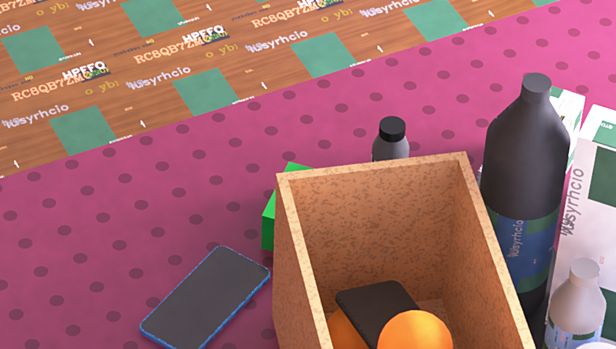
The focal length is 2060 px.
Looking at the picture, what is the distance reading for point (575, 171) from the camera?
2087mm

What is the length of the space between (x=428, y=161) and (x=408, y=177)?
27 mm

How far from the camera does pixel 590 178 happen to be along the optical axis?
208.5 centimetres

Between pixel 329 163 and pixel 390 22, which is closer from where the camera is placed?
pixel 329 163

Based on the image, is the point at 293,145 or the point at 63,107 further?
the point at 63,107

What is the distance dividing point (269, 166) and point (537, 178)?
16.40 inches

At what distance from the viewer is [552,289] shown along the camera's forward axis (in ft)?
7.273

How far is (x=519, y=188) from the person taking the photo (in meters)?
2.122

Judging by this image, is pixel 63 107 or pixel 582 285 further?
pixel 63 107

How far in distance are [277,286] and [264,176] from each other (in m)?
0.254

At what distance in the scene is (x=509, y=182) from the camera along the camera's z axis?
83.50 inches

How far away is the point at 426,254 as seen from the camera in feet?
7.283

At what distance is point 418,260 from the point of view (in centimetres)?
222.4

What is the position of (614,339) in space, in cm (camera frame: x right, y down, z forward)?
(33.3, 17.8, 222.8)

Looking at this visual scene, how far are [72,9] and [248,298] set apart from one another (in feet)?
4.738

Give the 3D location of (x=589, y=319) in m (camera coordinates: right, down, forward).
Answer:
(0.288, 0.148, 2.102)

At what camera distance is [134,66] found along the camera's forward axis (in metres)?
3.500
